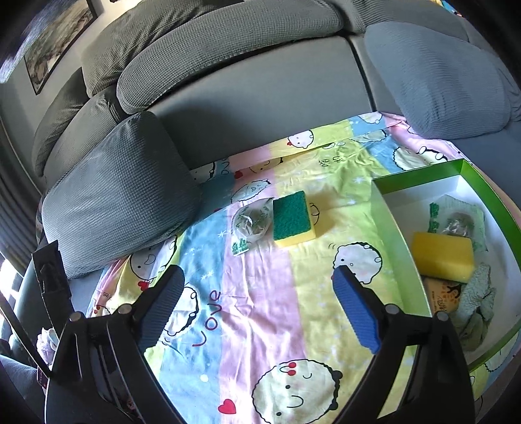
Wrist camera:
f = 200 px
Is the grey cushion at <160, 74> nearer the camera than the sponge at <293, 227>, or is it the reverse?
the sponge
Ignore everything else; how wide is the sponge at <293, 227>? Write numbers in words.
six centimetres
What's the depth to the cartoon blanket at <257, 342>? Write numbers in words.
twenty-two centimetres
